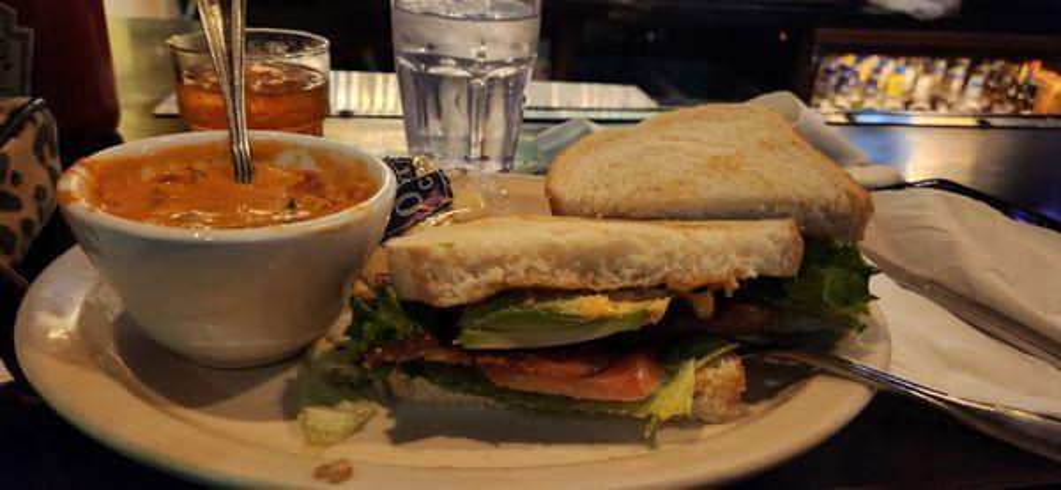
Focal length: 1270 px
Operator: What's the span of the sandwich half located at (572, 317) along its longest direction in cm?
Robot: 13.8 cm.
